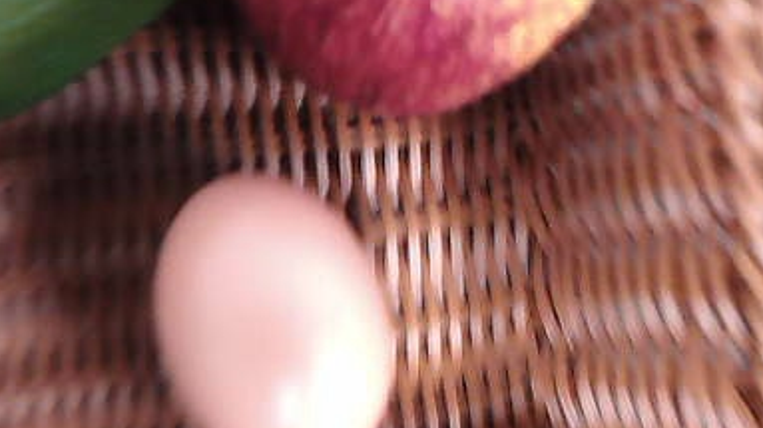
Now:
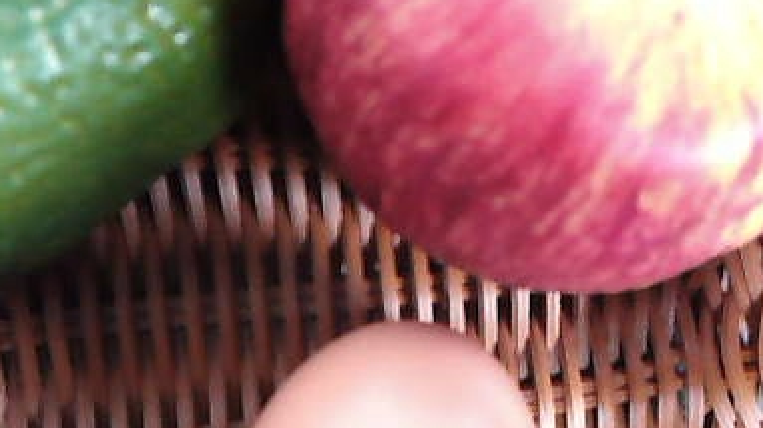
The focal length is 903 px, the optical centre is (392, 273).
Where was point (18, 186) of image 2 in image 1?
[33, 18]
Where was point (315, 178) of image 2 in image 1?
[236, 56]
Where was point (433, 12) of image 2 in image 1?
out of view
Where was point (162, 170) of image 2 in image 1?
[125, 32]
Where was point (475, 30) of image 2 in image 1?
out of view
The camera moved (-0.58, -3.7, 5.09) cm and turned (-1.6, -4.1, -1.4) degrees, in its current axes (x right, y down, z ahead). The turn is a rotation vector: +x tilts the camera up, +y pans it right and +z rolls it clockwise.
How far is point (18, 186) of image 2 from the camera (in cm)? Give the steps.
Match in image 1: (33, 18)
Lens distortion: small
Corrected for the turn = (33, 18) rotated by (1.6, 4.1, 1.4) degrees = (110, -10)
Disparity in y = -10 - 186 = -196 px
Pixels from centre = -10 - 273 = -283 px
Depth = (focal length × move down - pixels from centre × move ahead) / disparity = (903 × (-3.7) - (-283) × 5.09) / (-196) = (-3341.1 - (-1440.47)) / (-196) = -1900.63 / (-196) = 9.7 cm
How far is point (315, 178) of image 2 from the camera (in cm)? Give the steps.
Match in image 1: (236, 56)
Lens distortion: small
Corrected for the turn = (236, 56) rotated by (1.6, 4.1, 1.4) degrees = (307, 28)
Disparity in y = 28 - 178 = -150 px
Pixels from centre = 28 - 273 = -245 px
Depth = (focal length × move down - pixels from centre × move ahead) / disparity = (903 × (-3.7) - (-245) × 5.09) / (-150) = (-3341.1 - (-1247.05)) / (-150) = -2094.05 / (-150) = 14.0 cm
